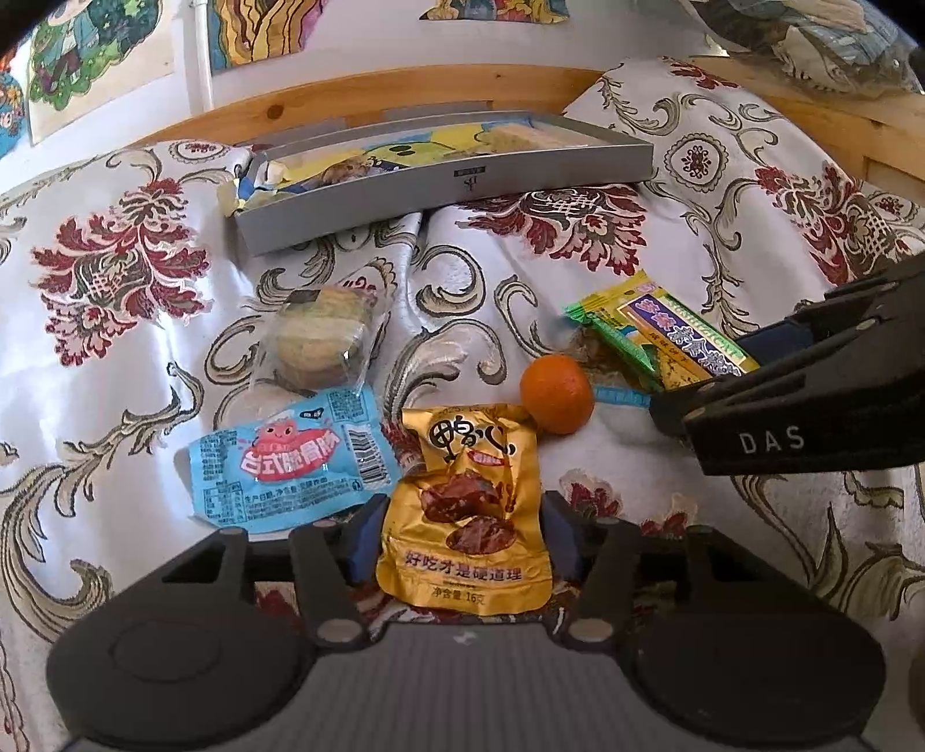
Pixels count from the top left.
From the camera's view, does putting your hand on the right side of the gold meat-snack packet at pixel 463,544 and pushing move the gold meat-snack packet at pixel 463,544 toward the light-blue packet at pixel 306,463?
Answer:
yes
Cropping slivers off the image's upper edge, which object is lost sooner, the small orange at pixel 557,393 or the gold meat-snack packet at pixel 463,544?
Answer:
the small orange
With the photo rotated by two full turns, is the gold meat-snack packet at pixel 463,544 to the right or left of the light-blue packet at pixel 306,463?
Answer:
right
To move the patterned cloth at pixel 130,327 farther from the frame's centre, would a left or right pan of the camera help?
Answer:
right
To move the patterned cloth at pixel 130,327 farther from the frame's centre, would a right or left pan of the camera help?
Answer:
right
